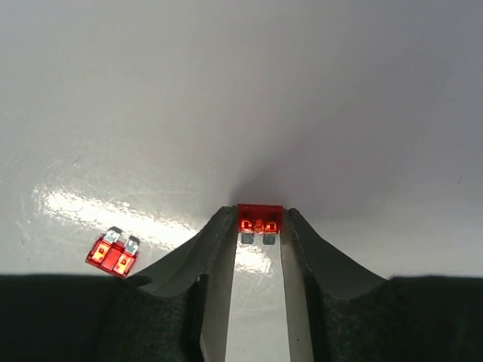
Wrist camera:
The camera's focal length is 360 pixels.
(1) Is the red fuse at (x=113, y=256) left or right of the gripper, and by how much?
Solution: left by 6.0 centimetres
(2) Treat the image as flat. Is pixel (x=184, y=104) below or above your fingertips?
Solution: above
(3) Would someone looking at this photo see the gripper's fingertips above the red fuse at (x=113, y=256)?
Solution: yes
